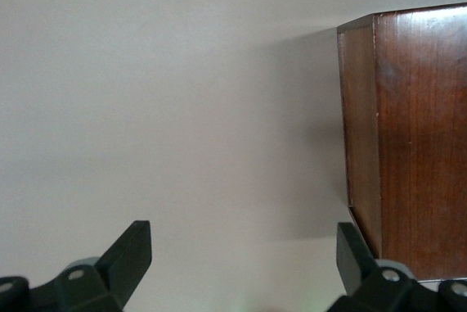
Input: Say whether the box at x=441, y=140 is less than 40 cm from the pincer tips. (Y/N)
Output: Y
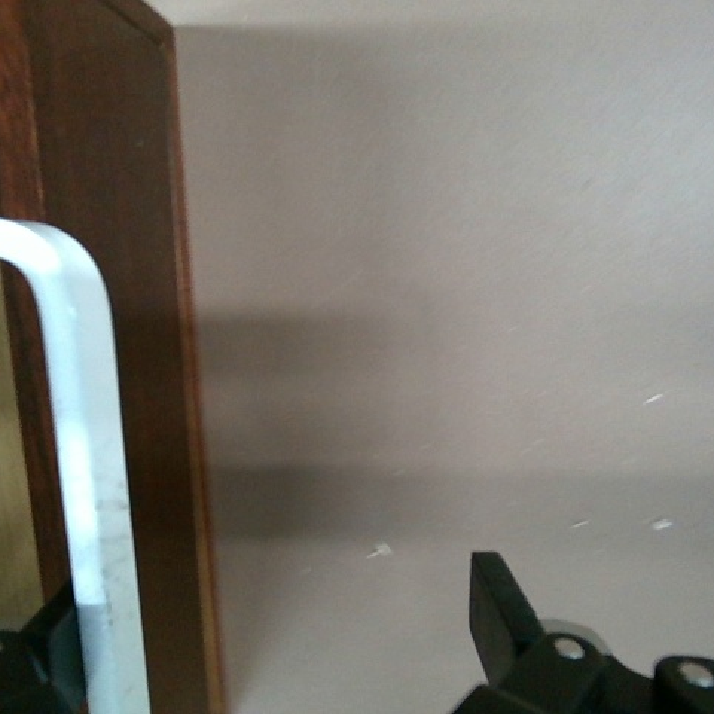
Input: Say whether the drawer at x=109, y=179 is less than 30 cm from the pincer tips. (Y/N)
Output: Y
